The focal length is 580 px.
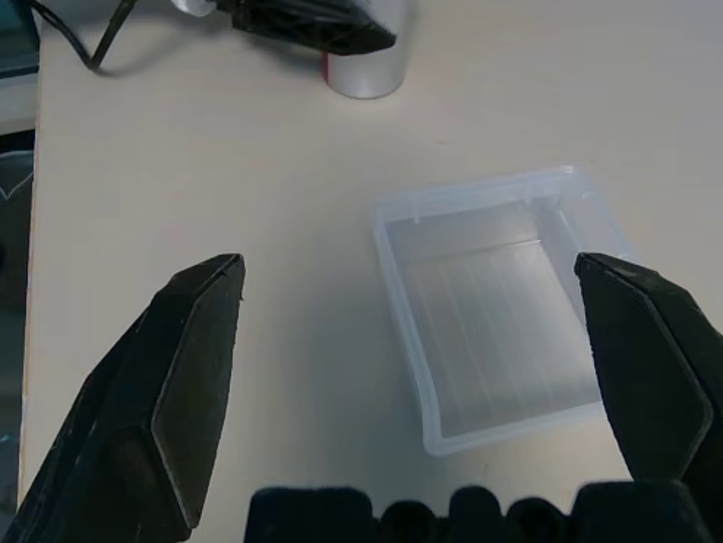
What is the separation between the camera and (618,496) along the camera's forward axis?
2.43 inches

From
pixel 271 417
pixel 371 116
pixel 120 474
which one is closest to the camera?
pixel 120 474

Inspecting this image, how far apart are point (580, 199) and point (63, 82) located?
32.4 cm

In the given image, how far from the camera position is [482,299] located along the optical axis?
270 millimetres

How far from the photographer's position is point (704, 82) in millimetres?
371

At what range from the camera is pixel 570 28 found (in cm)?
40.8

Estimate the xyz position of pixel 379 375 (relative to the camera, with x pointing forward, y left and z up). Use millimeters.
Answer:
(251, -8, -44)

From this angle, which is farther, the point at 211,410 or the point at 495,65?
the point at 495,65

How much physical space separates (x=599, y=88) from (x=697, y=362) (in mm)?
329

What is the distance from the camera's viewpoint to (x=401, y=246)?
0.29 metres

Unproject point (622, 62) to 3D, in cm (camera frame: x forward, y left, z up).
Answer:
(38.4, -17.9, 14.3)

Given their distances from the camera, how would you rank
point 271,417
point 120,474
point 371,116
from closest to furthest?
point 120,474, point 271,417, point 371,116

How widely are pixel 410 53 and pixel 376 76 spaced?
0.178 feet

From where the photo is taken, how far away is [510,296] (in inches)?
10.71

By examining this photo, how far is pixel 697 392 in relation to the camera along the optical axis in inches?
3.18

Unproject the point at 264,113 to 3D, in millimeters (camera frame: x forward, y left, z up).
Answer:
(350, 60, 97)

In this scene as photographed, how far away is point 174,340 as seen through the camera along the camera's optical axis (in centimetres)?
9.0

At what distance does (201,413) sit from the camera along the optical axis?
0.313 feet

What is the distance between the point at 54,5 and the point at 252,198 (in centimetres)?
24.8

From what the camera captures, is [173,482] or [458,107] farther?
[458,107]

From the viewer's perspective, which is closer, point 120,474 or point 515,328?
point 120,474

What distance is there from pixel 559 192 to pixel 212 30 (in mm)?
270
